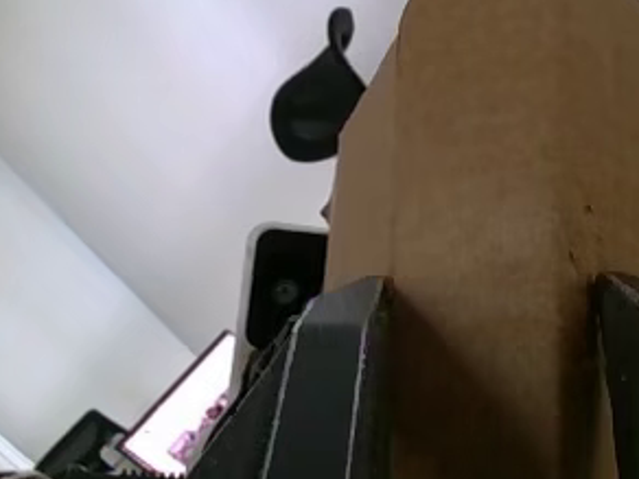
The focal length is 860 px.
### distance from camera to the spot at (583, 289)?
9 cm

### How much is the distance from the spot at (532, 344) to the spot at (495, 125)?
3 cm

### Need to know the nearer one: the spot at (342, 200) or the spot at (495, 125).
the spot at (495, 125)

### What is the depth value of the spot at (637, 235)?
11 cm

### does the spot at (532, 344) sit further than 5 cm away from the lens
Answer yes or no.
yes

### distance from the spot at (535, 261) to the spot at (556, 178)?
1 cm

